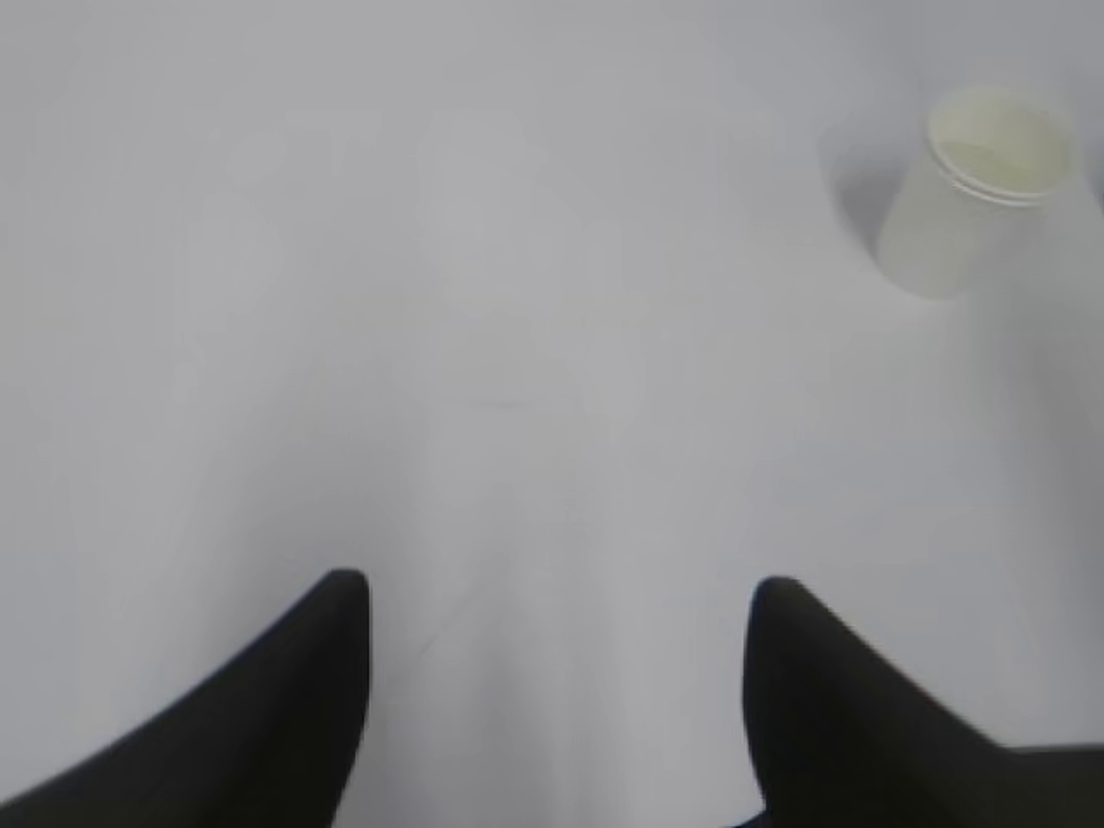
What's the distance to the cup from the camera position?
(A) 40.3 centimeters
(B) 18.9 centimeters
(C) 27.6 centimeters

A

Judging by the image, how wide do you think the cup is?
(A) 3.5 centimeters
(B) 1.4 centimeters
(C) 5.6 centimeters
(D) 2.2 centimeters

C

